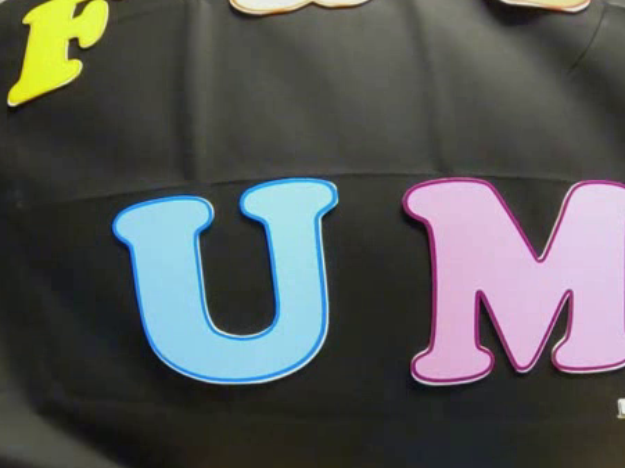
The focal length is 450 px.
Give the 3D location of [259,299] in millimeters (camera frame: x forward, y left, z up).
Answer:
(649, 78, -110)

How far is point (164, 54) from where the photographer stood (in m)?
0.692

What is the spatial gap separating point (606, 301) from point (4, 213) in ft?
3.444

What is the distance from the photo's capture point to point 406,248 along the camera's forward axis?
62.3cm

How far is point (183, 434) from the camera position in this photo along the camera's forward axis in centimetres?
67.0

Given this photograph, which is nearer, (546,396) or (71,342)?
(546,396)

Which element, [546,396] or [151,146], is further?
[151,146]

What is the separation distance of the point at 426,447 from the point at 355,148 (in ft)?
1.748

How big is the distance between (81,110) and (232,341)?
0.543 m

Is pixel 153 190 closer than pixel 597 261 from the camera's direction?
No

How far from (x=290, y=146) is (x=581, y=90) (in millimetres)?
483

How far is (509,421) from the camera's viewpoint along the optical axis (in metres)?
0.584

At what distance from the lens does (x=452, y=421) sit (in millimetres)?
601

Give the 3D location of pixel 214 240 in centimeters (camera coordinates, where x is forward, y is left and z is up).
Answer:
(66.1, 14.8, -0.8)

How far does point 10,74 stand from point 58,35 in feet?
0.448

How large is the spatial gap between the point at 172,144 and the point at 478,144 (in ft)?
1.520

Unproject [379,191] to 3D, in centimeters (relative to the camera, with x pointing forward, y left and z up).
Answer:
(63.3, -9.5, 7.1)

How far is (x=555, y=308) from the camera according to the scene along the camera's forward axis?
57.8 cm

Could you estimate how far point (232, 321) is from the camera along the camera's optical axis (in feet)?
2.143

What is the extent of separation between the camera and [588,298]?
22.42 inches

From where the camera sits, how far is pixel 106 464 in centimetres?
68.1
